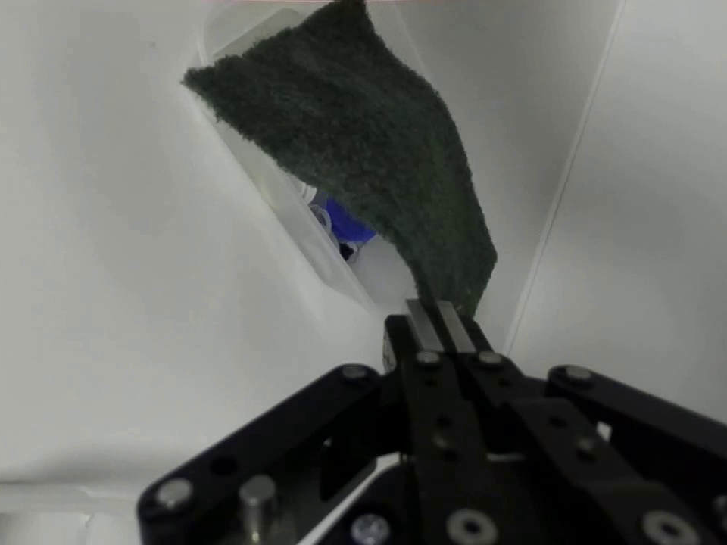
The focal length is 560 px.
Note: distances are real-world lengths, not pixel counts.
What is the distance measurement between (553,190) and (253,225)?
0.345 meters

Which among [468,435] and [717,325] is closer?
[468,435]

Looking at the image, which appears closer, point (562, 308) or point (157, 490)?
point (157, 490)

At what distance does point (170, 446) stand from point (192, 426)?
0.047 feet

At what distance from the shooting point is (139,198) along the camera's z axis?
25.1 cm

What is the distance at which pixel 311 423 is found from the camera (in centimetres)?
10.5

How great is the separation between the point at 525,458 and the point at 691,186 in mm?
449

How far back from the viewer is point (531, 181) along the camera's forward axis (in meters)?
0.508

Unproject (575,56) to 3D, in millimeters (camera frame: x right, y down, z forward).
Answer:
(204, -209, 549)

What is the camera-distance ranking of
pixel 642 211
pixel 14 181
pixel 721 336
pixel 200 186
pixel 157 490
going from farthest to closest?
pixel 642 211 → pixel 721 336 → pixel 200 186 → pixel 14 181 → pixel 157 490

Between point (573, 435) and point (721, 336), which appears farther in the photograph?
point (721, 336)

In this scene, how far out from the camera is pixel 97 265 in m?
0.239

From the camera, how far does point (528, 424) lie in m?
0.102

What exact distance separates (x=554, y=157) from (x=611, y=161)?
5.1 cm

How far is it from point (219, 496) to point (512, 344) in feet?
1.433

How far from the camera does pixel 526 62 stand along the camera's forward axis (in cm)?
48.9

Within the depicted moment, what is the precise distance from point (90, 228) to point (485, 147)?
1.049 feet

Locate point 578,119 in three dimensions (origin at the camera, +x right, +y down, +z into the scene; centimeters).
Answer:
(21.3, -15.3, 56.5)

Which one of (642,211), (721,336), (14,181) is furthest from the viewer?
(642,211)

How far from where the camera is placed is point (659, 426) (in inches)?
4.33

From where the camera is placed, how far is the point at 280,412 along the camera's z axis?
0.358ft

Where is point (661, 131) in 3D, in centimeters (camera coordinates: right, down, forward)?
(26.3, -12.5, 50.6)

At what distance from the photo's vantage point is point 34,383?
22.3 cm
